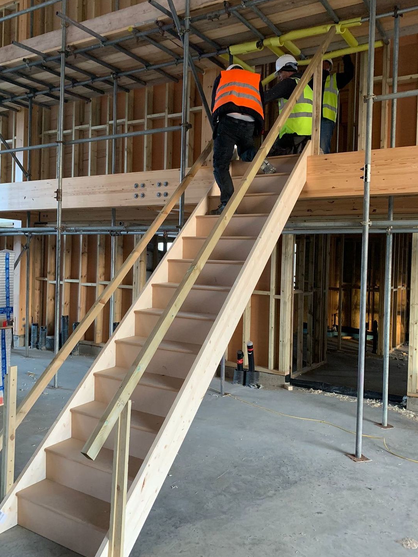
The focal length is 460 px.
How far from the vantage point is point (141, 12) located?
571 centimetres

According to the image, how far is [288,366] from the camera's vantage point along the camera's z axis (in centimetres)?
752

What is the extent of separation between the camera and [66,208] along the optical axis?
6.71 meters

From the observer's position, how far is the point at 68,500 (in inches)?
127

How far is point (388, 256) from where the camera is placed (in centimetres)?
557

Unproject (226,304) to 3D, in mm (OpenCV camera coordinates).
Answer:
(137, 200, 3553)

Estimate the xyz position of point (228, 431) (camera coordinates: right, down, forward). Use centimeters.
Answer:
(22, 178, 539)

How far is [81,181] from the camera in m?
6.61

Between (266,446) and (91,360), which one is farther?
(91,360)

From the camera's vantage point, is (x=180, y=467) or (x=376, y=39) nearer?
(x=180, y=467)

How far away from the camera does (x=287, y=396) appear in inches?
273

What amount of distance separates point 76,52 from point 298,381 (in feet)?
19.8

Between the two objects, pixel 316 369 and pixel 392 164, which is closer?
pixel 392 164

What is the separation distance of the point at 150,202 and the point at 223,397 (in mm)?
2997

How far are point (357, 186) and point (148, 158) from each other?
4715 mm

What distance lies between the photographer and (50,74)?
24.6 ft

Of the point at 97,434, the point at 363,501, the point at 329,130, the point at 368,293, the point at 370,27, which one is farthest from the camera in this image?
the point at 368,293

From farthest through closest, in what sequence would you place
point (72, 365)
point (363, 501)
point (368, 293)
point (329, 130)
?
point (368, 293)
point (72, 365)
point (329, 130)
point (363, 501)

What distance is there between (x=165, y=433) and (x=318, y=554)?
52.0 inches

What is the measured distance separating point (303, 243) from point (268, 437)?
12.8 feet

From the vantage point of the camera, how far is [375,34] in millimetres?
5935

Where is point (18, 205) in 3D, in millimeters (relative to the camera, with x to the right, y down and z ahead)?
(-3060, -1174, 7311)

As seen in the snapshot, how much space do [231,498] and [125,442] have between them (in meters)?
1.60
